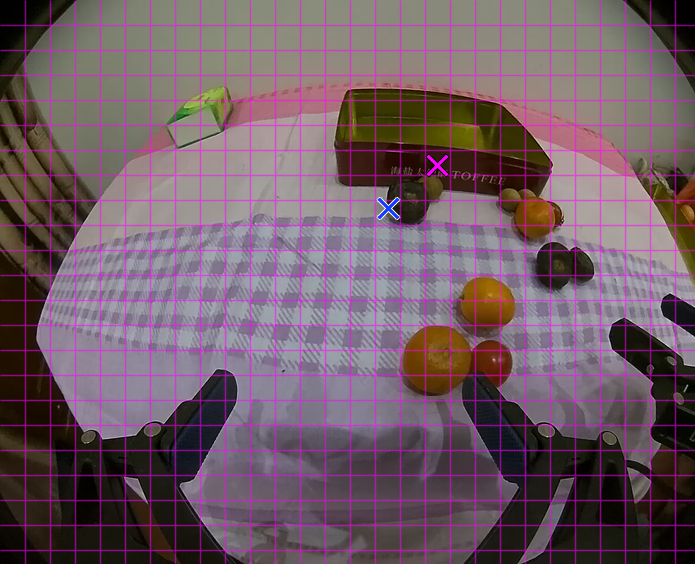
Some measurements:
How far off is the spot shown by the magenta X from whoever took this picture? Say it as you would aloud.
twenty-two centimetres
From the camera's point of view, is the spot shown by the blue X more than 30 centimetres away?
nope
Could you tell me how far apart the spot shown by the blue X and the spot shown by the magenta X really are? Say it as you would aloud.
seven centimetres
